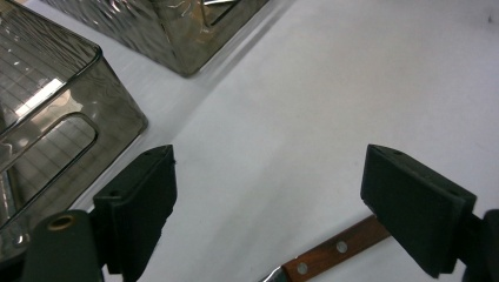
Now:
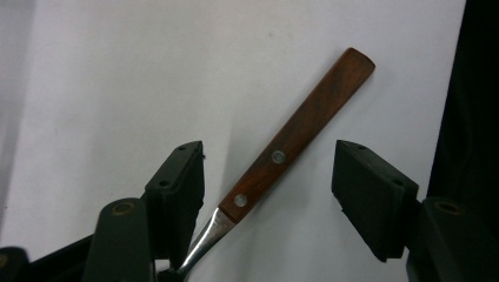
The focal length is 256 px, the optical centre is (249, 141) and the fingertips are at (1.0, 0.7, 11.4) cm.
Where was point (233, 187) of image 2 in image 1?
[299, 255]
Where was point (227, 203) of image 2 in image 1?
[290, 265]
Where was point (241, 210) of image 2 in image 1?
[300, 278]
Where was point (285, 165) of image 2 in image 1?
[346, 255]
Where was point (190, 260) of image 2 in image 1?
out of view
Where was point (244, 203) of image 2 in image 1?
[304, 272]
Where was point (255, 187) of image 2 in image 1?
[318, 263]
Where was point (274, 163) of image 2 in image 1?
[337, 251]
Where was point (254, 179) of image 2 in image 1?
[318, 255]
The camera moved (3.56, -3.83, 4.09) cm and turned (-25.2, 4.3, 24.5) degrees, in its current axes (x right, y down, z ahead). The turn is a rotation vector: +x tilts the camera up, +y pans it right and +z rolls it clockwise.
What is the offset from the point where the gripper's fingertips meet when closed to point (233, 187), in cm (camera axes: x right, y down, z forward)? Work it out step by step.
In image 1: (299, 255)
Lens distortion: small
Without the rotation = (299, 255) rotated by (25.2, -4.3, -24.5) degrees = (293, 114)
Shift in y = 114 - 187 = -73 px
Pixels from centre = 114 - 141 = -27 px
Depth = (focal length * move down - pixels from centre * move ahead) / shift = (256 * (-3.83) - (-27) * 4.09) / (-73) = (-980.48 - (-110.43)) / (-73) = -870.05 / (-73) = 11.9 cm
Right of the camera = (x - centre x) * depth / focal length = (233 - 249) * 11.9 / 256 = -0.7 cm
Down from the camera = (y - centre y) * depth / focal length = (187 - 141) * 11.9 / 256 = 2.1 cm
From the fingertips = (right, down, depth) - fingertips = (-0.7, 2.1, 11.9) - (1.0, 0.7, 11.4) = (-1.7, 1.4, 0.5) cm
Between the fingers? maybe
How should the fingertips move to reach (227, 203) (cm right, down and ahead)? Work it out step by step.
In image 1: (290, 265)
Lens distortion: small
Without the rotation = (290, 265) rotated by (25.2, -4.3, -24.5) degrees = (288, 125)
Shift in y = 125 - 203 = -78 px
Pixels from centre = 125 - 141 = -16 px
Depth = (focal length * move down - pixels from centre * move ahead) / shift = (256 * (-3.83) - (-16) * 4.09) / (-78) = (-980.48 - (-65.44)) / (-78) = -915.04 / (-78) = 11.7 cm
Right of the camera = (x - centre x) * depth / focal length = (227 - 249) * 11.7 / 256 = -1.0 cm
Down from the camera = (y - centre y) * depth / focal length = (203 - 141) * 11.7 / 256 = 2.8 cm
From the fingertips = (right, down, depth) - fingertips = (-1.0, 2.8, 11.7) - (1.0, 0.7, 11.4) = (-2.0, 2.1, 0.3) cm
Between the fingers? no
